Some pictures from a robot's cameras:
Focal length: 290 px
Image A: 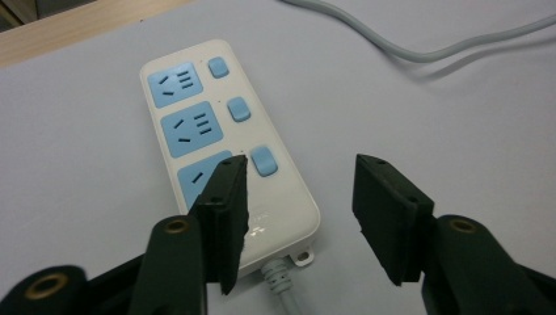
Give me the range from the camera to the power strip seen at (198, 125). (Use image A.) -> It's roughly 0.186 m from the lens.
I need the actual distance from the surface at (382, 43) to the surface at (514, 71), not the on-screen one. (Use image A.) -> It's about 0.110 m.
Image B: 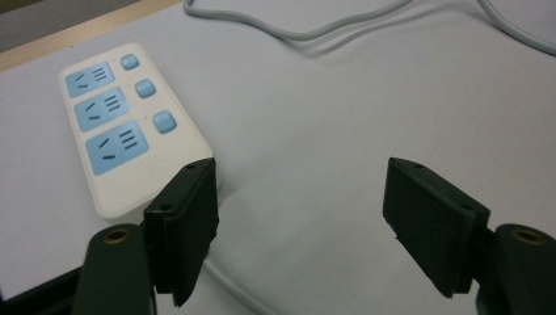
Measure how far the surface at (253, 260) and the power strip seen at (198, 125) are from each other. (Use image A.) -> It's about 0.093 m.
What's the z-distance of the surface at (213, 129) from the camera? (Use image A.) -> About 0.182 m.
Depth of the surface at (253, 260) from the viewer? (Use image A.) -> 0.144 m.
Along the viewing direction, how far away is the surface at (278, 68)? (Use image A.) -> That's 0.245 m.
